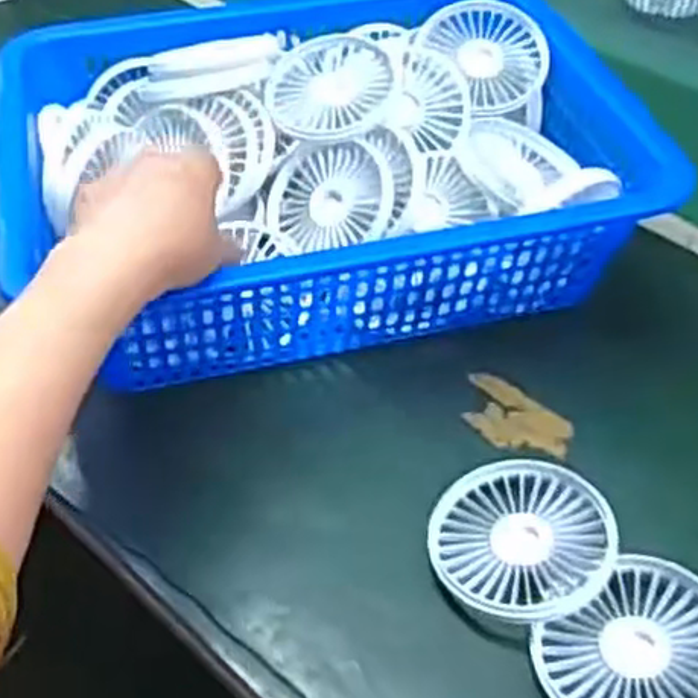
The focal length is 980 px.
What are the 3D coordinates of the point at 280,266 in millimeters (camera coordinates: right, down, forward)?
(-36, -43, 507)

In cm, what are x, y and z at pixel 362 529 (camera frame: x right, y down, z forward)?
(0.7, 9.1, 51.2)

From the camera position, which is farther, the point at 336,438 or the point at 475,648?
the point at 336,438

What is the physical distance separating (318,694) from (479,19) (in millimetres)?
439

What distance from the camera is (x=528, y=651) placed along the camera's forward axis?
0.463 meters

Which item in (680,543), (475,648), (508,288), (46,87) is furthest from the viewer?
(46,87)

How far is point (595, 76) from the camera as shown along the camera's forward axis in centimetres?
60.1

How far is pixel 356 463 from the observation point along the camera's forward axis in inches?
21.26

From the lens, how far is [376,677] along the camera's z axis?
0.464 m

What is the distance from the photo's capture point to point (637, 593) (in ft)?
1.567

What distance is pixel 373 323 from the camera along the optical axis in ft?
1.868

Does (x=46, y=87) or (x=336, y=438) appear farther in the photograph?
(x=46, y=87)

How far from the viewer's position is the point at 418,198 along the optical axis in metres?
0.593

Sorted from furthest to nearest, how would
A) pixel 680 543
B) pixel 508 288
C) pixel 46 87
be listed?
pixel 46 87 > pixel 508 288 > pixel 680 543

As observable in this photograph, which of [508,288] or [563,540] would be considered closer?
[563,540]

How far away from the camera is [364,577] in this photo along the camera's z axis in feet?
1.623

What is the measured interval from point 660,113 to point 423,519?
64.1cm

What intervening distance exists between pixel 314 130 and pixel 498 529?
27.9 centimetres

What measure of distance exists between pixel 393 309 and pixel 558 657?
0.202 metres

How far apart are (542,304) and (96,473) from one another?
0.276 m

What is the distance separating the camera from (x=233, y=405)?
57.1 cm

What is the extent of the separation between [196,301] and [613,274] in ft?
0.854

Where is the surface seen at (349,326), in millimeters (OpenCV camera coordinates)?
(0, -14, 563)
